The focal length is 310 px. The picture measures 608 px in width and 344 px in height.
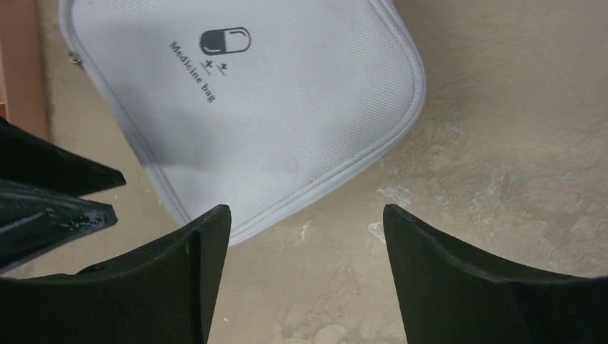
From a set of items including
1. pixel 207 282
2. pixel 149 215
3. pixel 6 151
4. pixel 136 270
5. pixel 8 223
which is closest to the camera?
pixel 136 270

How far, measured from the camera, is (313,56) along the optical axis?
0.200 metres

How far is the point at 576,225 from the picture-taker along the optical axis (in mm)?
252

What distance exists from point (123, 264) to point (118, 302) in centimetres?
1.8

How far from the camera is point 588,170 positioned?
243 millimetres

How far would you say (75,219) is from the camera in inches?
7.33

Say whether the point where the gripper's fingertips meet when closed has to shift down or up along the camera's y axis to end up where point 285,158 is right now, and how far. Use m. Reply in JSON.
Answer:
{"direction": "up", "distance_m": 0.028}

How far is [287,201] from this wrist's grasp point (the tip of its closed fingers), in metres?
0.074

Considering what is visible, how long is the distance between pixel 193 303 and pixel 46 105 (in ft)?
1.507

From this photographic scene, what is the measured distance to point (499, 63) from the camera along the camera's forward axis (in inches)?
9.80

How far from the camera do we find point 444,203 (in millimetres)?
279

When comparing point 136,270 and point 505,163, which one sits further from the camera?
point 505,163

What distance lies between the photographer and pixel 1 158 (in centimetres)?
20.9

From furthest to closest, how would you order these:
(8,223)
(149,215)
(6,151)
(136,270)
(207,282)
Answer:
(149,215) > (6,151) > (8,223) > (207,282) > (136,270)

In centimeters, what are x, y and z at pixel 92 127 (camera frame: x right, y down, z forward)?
(-27.5, -6.4, 39.0)

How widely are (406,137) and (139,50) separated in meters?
0.234

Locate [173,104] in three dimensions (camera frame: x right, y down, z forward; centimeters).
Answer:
(-10.9, -5.8, 24.7)

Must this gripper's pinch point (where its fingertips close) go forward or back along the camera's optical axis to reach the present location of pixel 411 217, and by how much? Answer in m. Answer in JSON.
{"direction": "back", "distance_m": 0.028}

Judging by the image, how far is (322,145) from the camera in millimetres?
207

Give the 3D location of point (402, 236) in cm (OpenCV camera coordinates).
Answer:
(3.5, 2.3, 11.9)

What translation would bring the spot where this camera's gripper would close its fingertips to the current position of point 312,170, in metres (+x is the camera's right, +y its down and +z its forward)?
(0.004, -0.020, 0.062)

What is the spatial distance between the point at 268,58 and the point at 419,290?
0.174 meters

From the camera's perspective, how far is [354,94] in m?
0.194

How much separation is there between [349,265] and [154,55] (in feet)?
0.843

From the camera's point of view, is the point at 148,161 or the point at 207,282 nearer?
the point at 207,282

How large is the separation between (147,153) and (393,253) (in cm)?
22.8

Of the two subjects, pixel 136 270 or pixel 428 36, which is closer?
pixel 136 270
